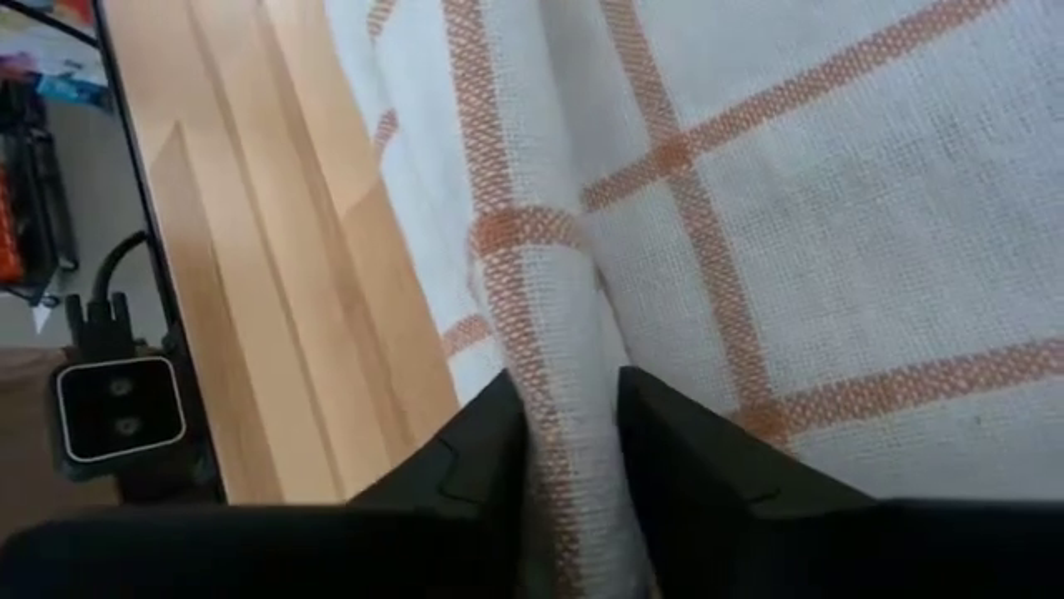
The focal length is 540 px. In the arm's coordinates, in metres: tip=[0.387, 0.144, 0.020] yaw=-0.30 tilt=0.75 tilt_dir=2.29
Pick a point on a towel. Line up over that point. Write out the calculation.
Towel: at (557, 316)
Spot straight below the gripper: (630, 381)
Gap right in the image ≈ 0.007 m (measured parallel to the ground, though from here the point appears left of the landing spot)
Gap up in the image ≈ 0.016 m
Image right, in the arm's axes = (cos(yaw), sin(yaw)) = (cos(-0.30), sin(-0.30)) = (0.955, -0.296)
Image up, in the arm's axes = (-sin(yaw), cos(yaw)) = (0.296, 0.955)
Move = gap right × image right + gap up × image up = 0.007 × (0.955, -0.296) + 0.016 × (0.296, 0.955) = (0.011, 0.013) m
New position = tip + move = (0.387, 0.144) + (0.011, 0.013) = (0.398, 0.157) m
Distance to move = √(0.011² + 0.013²) = 0.017 m
Lined up before moving (within 0.02 m)? 0.017 < 0.02, so yes
